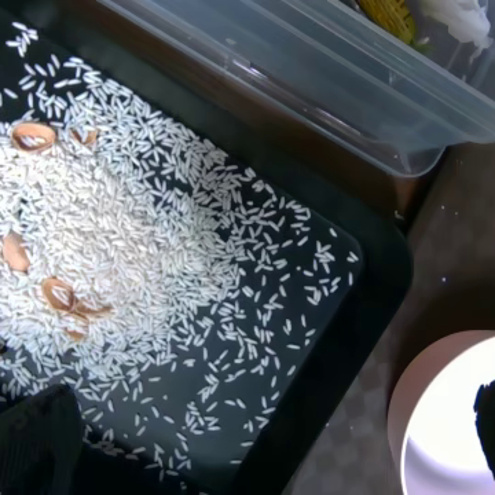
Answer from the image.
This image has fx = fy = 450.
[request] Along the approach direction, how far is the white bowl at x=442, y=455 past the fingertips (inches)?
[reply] 4.3 inches.
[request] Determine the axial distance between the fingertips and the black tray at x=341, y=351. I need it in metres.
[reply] 0.116 metres.
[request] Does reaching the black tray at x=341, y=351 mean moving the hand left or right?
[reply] Right.
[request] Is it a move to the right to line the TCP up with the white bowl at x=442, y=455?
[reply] Yep.
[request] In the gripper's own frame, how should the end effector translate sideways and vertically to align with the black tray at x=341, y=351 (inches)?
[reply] Right: 1.4 inches / down: 3.1 inches.
